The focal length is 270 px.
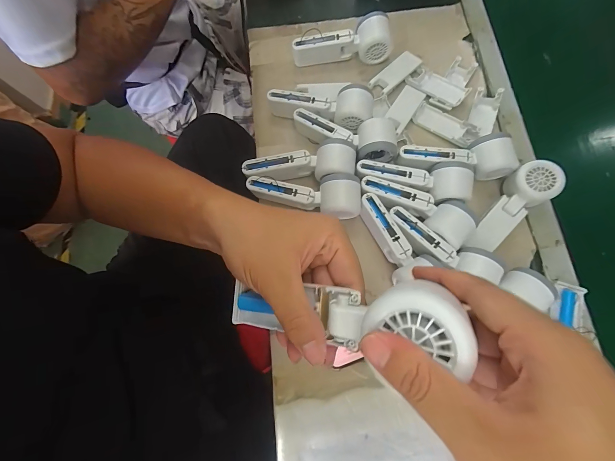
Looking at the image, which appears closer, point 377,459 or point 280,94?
point 377,459

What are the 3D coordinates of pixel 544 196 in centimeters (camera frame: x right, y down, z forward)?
(32.6, -4.7, 37.2)

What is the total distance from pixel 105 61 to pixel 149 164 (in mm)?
274

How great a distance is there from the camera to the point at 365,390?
361mm

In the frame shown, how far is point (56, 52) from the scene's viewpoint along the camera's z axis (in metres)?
0.355

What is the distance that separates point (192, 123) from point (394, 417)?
1.944ft

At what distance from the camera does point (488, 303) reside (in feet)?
0.477

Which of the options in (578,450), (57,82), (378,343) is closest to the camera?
(578,450)

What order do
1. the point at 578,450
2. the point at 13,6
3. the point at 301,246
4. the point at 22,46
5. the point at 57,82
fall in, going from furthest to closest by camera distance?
the point at 57,82
the point at 22,46
the point at 13,6
the point at 301,246
the point at 578,450

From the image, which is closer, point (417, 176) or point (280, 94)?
point (417, 176)

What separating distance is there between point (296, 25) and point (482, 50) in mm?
337

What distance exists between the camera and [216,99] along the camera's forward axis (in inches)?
25.63

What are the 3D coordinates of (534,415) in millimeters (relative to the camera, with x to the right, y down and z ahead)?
(88, 71, 104)

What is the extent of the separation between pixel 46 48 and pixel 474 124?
0.620 metres

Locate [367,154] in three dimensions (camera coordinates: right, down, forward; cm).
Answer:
(9.1, -11.5, 41.1)

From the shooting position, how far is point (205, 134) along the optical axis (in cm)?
53.2

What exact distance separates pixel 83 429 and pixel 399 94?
66.0cm

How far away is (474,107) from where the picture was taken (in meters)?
0.456

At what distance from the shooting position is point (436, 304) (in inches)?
5.48

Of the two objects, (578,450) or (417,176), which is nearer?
(578,450)

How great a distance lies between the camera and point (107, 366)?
37.5cm

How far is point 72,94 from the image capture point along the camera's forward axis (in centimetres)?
43.0

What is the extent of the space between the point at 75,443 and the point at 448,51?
798 millimetres
